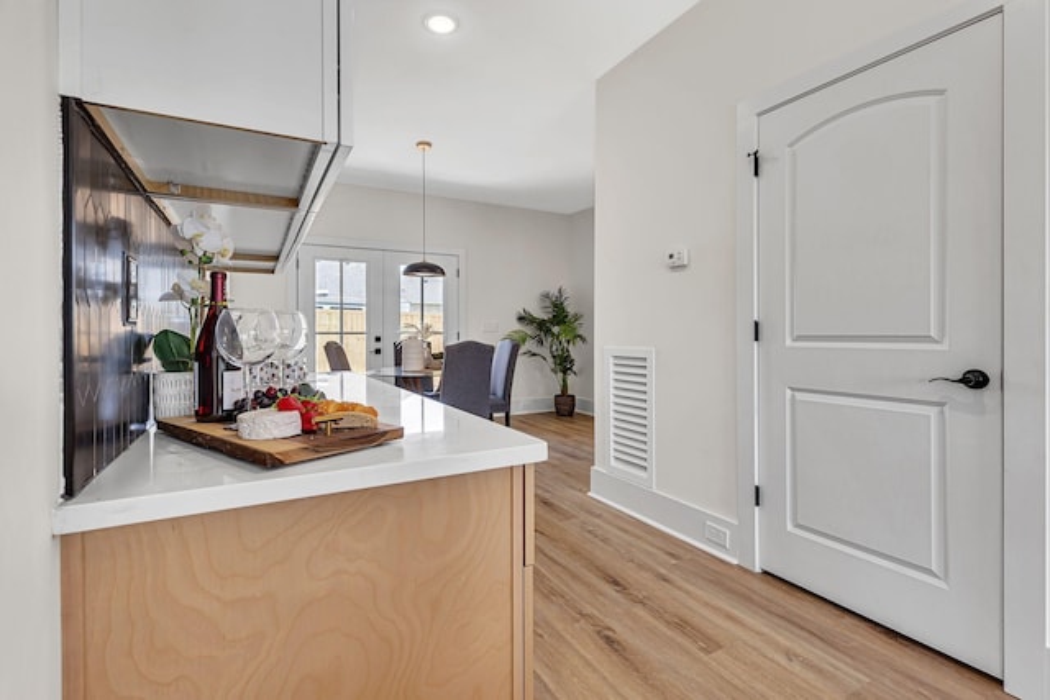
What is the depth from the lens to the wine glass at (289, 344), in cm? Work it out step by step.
Edges: (287, 311), (285, 387)
Real size across the view ≈ 17.4 cm
Apparent size = sqrt((287 - 285)^2 + (387 - 311)^2) = 76 px
Focal length ≈ 500 px
Depth = focal length * real size / apparent size = 500 * 17.4 / 76 = 114.5 cm
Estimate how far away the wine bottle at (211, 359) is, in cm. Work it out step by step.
Edges: (217, 271), (216, 420)
Real size across the view ≈ 31.9 cm
Apparent size = sqrt((217 - 216)^2 + (420 - 271)^2) = 149 px
Depth = focal length * real size / apparent size = 500 * 31.9 / 149 = 107.0 cm
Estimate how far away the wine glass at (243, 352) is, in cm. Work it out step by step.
Edges: (248, 309), (248, 400)
Real size across the view ≈ 19.3 cm
Apparent size = 400 - 309 = 91 px
Depth = focal length * real size / apparent size = 500 * 19.3 / 91 = 106.0 cm
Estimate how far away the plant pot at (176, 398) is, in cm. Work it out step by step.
Edges: (173, 372), (173, 417)
Real size across the view ≈ 10.2 cm
Apparent size = 417 - 372 = 45 px
Depth = focal length * real size / apparent size = 500 * 10.2 / 45 = 113.3 cm
